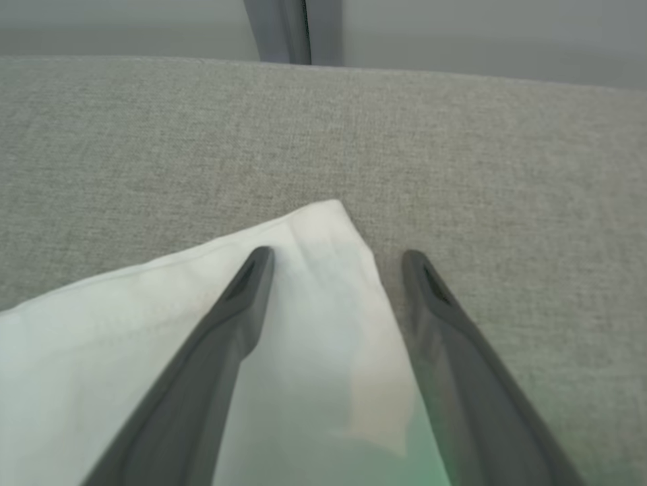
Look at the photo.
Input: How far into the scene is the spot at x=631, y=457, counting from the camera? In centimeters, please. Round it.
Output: 8 cm
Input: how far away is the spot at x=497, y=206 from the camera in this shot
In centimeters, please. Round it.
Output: 11 cm
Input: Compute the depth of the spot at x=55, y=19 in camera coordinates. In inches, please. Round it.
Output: 16 in
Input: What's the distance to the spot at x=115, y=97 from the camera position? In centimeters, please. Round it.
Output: 14 cm
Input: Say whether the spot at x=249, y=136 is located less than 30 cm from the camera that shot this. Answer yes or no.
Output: yes
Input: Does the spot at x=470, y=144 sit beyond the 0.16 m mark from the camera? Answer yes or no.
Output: no
